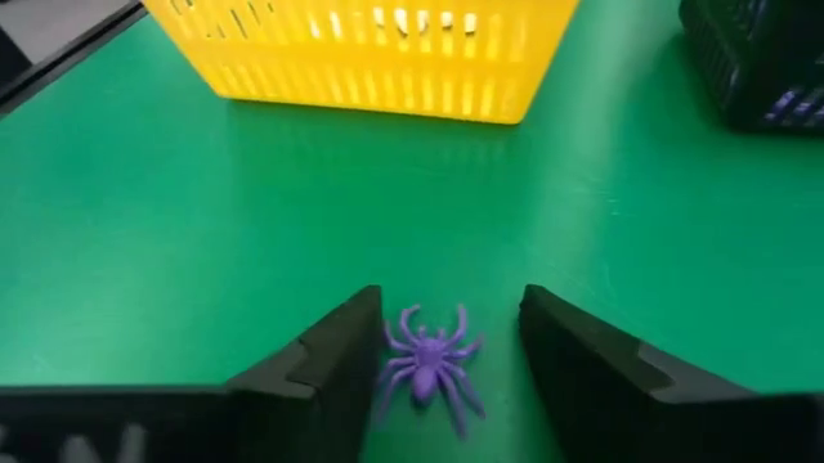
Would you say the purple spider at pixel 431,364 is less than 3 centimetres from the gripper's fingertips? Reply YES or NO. YES
